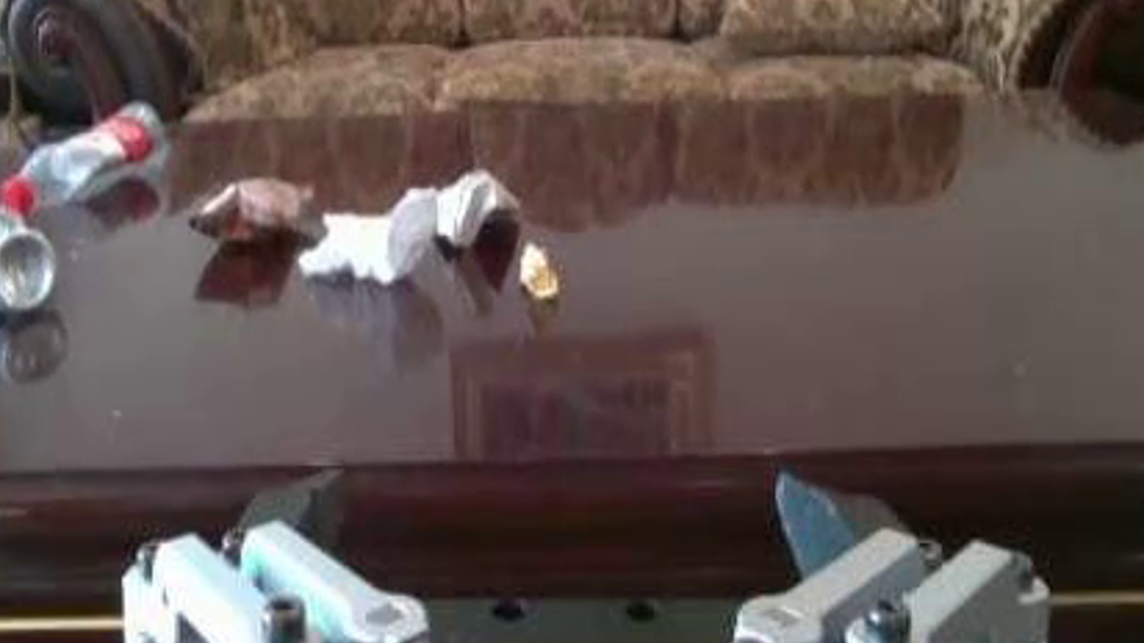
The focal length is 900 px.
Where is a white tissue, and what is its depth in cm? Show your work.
Position in the image: (378, 250)
Endpoints: (301, 267), (516, 202)
Apparent span = sqrt((516 - 301)^2 + (267 - 202)^2) = 225 px
True span ≈ 20.9 cm
Distance from the camera = focal length * true span / apparent span = 900 * 20.9 / 225 = 83.6 cm
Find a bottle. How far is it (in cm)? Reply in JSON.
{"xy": [59, 173], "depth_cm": 98.3}
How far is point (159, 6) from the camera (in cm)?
180.3
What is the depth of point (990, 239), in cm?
82.6
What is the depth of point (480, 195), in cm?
80.2
